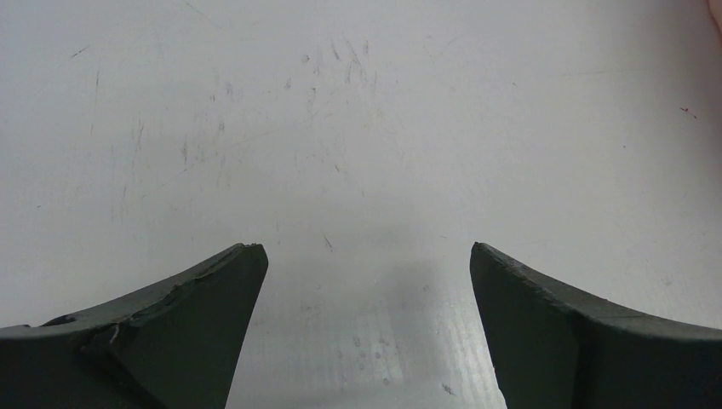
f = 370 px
camera to pixel 617,233 distance pls
[1] 0.350 m
[2] 0.574 m
[3] 0.213 m
[4] 0.129 m
[3] 0.213 m

Where along the depth axis is pixel 56,142, counting from the camera?
[1] 0.225 m
[2] 0.389 m
[1] 0.225 m

What depth would a depth sensor at the camera report for pixel 610,335?
[1] 0.122 m
[2] 0.225 m
[3] 0.416 m
[4] 0.066 m
[4] 0.066 m

From this vantage point, how far off is pixel 319,249?
[1] 0.206 m
[2] 0.394 m
[1] 0.206 m

